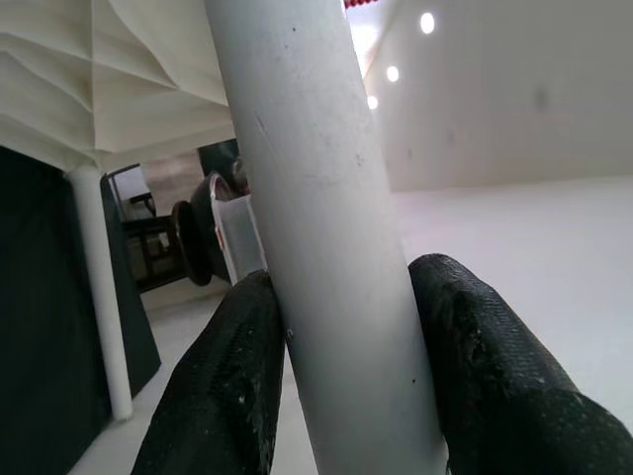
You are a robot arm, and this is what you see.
Along the viewing direction, how far away is the white tube near column 316, row 217? Report lengths in centimeters.
Answer: Roughly 7 centimeters
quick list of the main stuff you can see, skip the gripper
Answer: white tubes, cream folded sheet, dark panel, ceiling lights
what depth is the surface at column 226, row 72 at
Report lengths in centimeters.
Answer: Roughly 8 centimeters
Quick check: how far is the white tube near column 316, row 217 from the surface at column 254, row 304? Report lengths in centimeters.
Answer: Roughly 2 centimeters
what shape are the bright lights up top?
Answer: They look like small round or oval spots.
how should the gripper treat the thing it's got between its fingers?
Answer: Keep a steady, moderate grip so it doesn't slip or get crushed.
